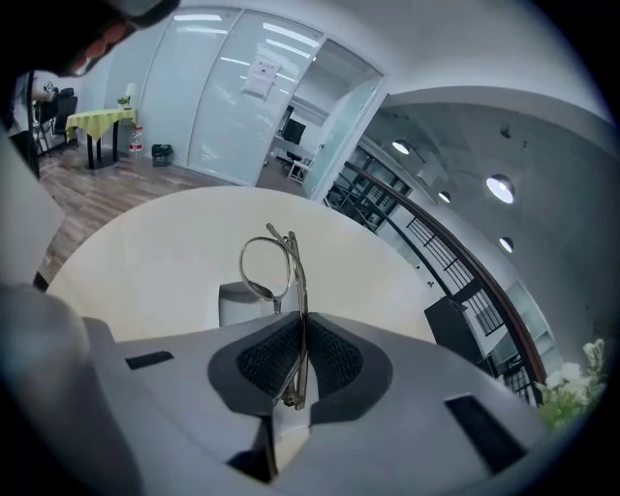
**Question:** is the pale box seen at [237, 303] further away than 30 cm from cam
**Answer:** no

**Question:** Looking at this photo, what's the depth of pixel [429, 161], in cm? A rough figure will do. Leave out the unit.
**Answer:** 333

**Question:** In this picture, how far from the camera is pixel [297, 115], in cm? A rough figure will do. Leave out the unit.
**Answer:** 339

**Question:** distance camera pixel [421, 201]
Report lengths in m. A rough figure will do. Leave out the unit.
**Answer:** 5.22

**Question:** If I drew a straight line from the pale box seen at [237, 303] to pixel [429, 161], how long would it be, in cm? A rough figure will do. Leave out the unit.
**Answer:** 560

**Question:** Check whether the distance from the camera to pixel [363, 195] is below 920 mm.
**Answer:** no

